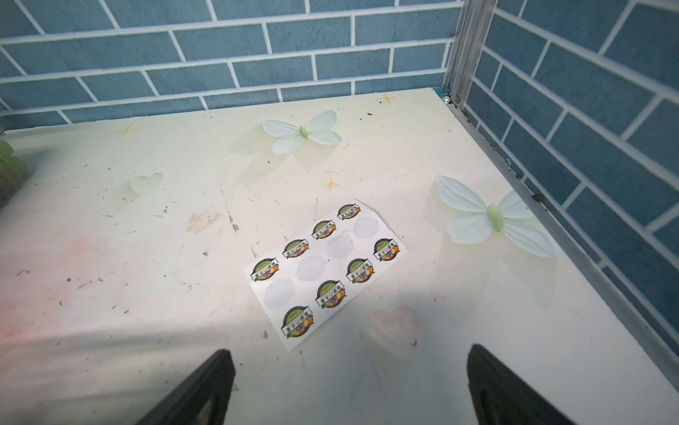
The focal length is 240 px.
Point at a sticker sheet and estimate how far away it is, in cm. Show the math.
Position in the image: (309, 276)
Endpoints: (265, 311), (380, 218)
Size in pixels = √((380 - 265)² + (311 - 218)²) = 148 px
True size ≈ 12.3 cm
Depth = focal length × true size / size in pixels = 240 × 12.3 / 148 = 19.9 cm
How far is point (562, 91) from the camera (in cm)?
25.2
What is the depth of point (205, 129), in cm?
33.6
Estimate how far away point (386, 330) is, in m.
0.17
